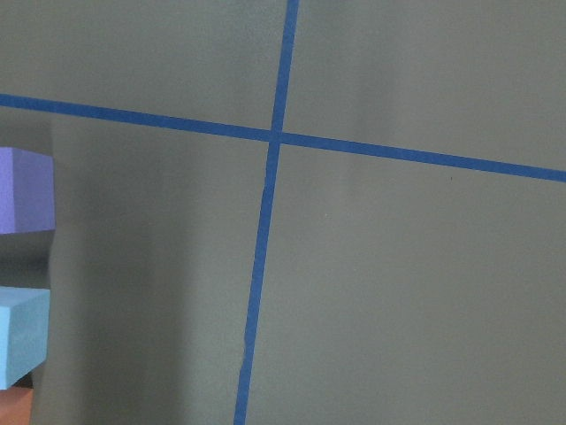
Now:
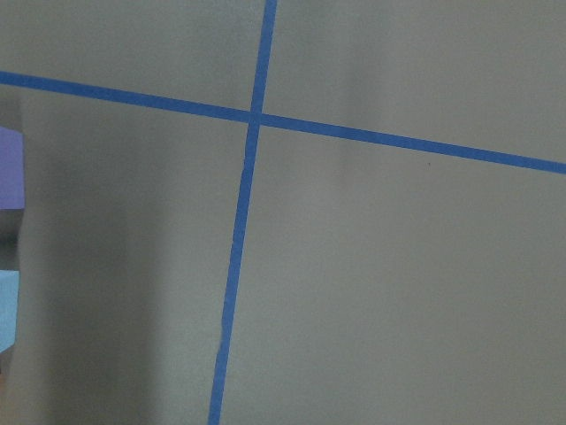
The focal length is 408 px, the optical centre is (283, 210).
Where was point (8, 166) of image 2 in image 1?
[40, 190]
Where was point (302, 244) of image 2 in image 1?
[323, 260]
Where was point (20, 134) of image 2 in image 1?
[51, 157]
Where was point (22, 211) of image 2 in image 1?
[53, 231]
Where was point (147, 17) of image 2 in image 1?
[170, 42]
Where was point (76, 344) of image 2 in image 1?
[105, 360]
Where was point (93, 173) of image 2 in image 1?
[120, 194]
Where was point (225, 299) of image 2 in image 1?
[248, 315]
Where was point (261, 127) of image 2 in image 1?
[281, 145]
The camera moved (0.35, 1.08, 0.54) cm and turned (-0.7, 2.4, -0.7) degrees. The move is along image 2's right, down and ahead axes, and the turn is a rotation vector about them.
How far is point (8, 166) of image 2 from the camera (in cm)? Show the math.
In image 1: (40, 190)
Lens distortion: small
With the camera's turn undone = (40, 190) rotated by (0.7, -2.4, 0.7) degrees = (16, 181)
Parallax in y = 181 − 166 = 15 px
Pixels from centre = 181 − 210 = -29 px
Depth = (focal length × move down − pixels from centre × move ahead) ÷ parallax = (408 × 1.08 − (-29) × 0.54) ÷ 15 = (440.64 − (-15.66)) ÷ 15 = 456.3 ÷ 15 = 30.4 cm
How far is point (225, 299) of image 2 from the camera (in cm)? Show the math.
In image 1: (248, 315)
Lens distortion: small
With the camera's turn undone = (248, 315) rotated by (0.7, -2.4, 0.7) degrees = (230, 310)
Parallax in y = 310 − 299 = 11 px
Pixels from centre = 310 − 210 = 100 px
Depth = (focal length × move down − pixels from centre × move ahead) ÷ parallax = (408 × 1.08 − 100 × 0.54) ÷ 11 = (440.64 − 54) ÷ 11 = 386.64 ÷ 11 = 35.1 cm
